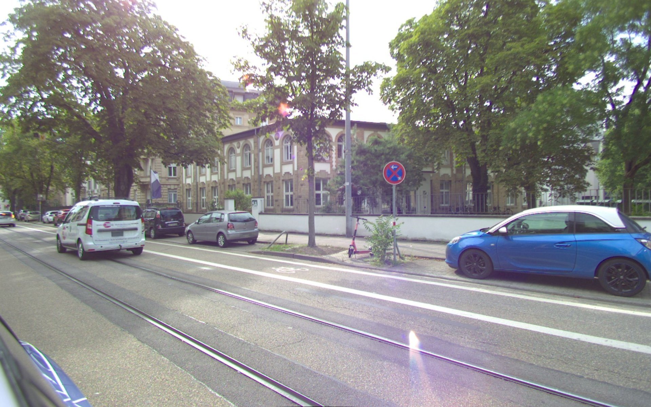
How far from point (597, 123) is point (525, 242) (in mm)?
12377

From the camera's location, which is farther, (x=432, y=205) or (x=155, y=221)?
(x=432, y=205)

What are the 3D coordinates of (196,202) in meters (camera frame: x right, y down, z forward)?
(-13.42, 0.07, 36.76)

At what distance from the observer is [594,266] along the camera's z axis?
5.76 m

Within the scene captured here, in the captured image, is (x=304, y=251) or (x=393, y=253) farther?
(x=304, y=251)

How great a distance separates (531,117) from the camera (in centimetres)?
1522

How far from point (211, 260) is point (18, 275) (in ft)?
14.1

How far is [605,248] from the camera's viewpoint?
570 centimetres

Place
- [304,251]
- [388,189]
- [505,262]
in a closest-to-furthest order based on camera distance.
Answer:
[505,262]
[304,251]
[388,189]

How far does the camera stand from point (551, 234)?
6.17 metres

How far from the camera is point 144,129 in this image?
19927 millimetres

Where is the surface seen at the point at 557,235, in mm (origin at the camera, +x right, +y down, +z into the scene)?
(4331, 587, 6170)

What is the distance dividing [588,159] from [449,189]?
14412 mm

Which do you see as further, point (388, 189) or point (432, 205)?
point (432, 205)

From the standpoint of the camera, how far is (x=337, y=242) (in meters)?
13.5

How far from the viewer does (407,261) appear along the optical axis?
919 centimetres

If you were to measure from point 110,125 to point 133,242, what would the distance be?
16.0m

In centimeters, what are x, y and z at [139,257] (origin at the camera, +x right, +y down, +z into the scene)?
(-576, 170, 1075)

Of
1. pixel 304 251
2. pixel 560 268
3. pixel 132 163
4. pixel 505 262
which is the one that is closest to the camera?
pixel 560 268

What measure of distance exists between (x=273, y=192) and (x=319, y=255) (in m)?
18.4

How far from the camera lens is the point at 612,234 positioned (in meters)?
5.66

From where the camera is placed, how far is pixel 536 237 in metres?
6.34

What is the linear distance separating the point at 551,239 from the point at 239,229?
10.4m
